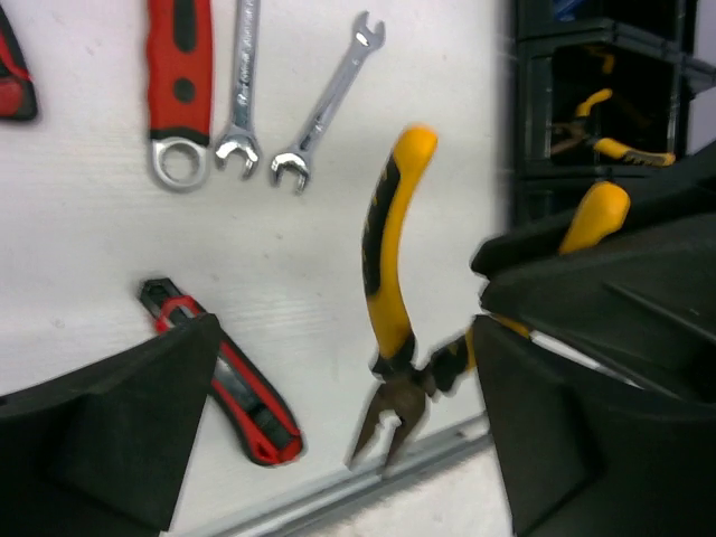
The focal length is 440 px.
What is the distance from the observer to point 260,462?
0.29 m

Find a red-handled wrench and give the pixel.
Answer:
(179, 67)

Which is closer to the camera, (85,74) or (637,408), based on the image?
(637,408)

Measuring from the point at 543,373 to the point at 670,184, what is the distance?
0.294 ft

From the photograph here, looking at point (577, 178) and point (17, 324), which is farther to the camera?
point (577, 178)

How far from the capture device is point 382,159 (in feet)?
1.10

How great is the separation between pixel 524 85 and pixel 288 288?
0.908 ft

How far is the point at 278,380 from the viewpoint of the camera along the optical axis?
0.30 metres

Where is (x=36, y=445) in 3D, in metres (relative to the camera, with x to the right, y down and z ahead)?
(-0.051, 0.027, 0.068)

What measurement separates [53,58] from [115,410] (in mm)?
211

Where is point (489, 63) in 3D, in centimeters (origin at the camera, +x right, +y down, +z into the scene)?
(11.7, -19.2, 39.5)

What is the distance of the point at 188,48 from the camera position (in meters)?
0.24

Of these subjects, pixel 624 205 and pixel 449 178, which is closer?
pixel 624 205

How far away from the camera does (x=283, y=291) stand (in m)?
0.30

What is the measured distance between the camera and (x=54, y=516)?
0.07 metres

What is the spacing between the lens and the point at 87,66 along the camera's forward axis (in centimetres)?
22.3

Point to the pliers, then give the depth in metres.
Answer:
(389, 246), 0.138 metres

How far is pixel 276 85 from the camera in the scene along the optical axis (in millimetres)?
283

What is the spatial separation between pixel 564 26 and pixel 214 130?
0.31 metres
